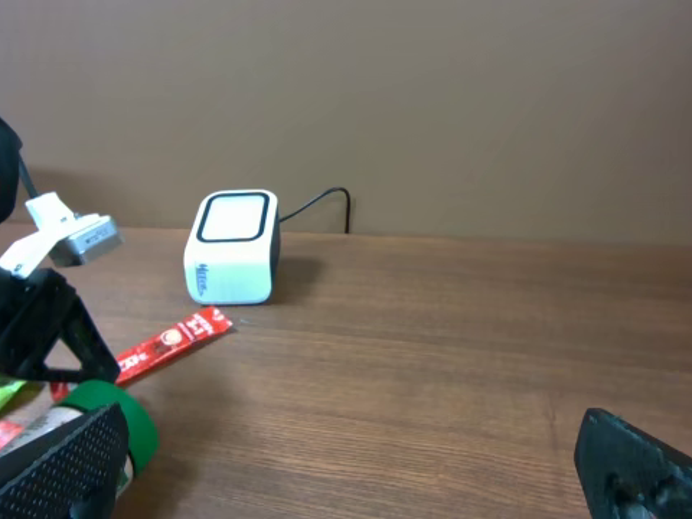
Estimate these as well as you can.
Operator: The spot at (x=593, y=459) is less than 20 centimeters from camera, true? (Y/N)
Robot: Y
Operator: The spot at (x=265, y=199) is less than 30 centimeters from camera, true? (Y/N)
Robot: N
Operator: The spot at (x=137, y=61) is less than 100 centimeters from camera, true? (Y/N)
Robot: Y
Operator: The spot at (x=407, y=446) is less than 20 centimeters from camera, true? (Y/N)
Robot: N
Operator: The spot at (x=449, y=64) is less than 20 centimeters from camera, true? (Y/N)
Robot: N
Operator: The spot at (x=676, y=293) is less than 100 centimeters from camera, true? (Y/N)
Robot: Y
